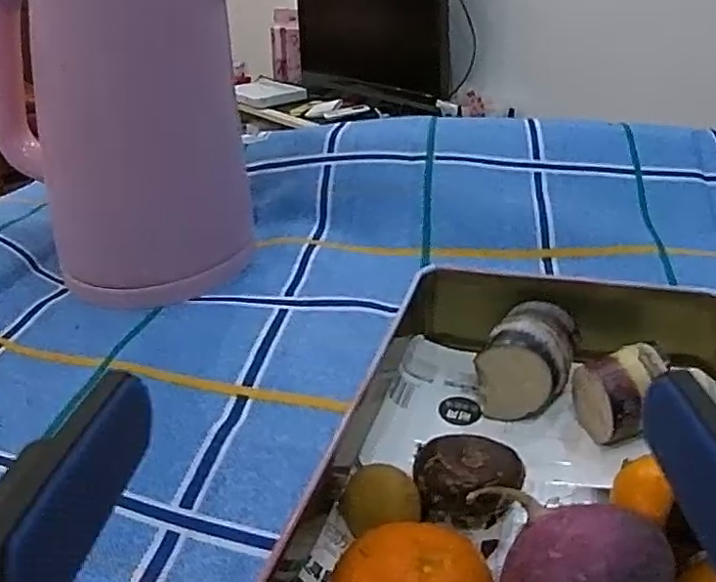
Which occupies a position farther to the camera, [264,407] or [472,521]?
[264,407]

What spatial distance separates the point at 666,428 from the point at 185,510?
0.573ft

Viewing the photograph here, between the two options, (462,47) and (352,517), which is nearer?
(352,517)

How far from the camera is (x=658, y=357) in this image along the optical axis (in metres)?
0.22

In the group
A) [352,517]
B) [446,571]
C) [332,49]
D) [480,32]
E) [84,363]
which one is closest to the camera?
[446,571]

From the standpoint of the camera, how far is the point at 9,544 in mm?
66

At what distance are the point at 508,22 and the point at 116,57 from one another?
1591 millimetres

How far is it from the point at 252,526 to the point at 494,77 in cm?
174.3

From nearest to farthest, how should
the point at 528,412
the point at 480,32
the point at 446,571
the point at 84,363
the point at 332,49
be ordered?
1. the point at 446,571
2. the point at 528,412
3. the point at 84,363
4. the point at 480,32
5. the point at 332,49

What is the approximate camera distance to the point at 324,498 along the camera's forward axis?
182 mm

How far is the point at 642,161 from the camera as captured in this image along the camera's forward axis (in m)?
0.40

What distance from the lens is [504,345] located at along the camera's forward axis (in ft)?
0.78

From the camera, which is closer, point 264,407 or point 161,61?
point 264,407

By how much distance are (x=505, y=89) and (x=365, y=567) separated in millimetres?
1755

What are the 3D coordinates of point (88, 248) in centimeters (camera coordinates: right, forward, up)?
(-16.1, 33.0, 2.1)

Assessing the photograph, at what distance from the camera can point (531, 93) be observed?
1.64 m

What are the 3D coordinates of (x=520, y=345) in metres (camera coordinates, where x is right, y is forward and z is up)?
(0.065, 0.235, -0.023)

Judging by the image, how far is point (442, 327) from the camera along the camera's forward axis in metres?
0.29

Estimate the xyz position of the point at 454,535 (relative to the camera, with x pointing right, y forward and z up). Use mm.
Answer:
(27, 162, -72)

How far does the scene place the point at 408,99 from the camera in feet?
6.09

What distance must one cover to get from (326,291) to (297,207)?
0.11 m

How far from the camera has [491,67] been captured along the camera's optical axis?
171.7 centimetres

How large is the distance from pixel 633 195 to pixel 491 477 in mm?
277
